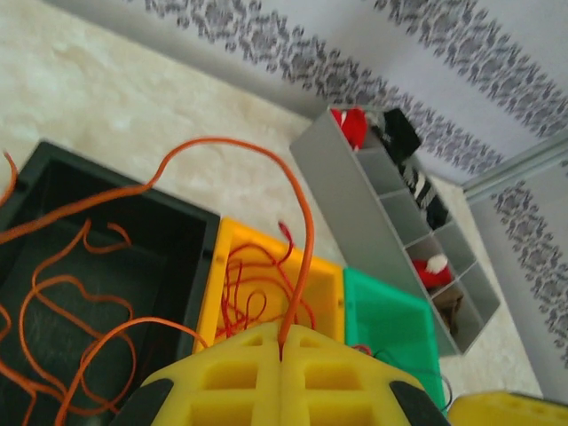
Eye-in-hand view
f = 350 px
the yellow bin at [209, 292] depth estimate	22.3 cm
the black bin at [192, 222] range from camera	24.8 cm
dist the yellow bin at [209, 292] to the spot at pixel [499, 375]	52.1 cm
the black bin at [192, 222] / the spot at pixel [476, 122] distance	55.1 cm
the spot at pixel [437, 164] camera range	69.0 cm
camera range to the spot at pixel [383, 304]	34.1 cm
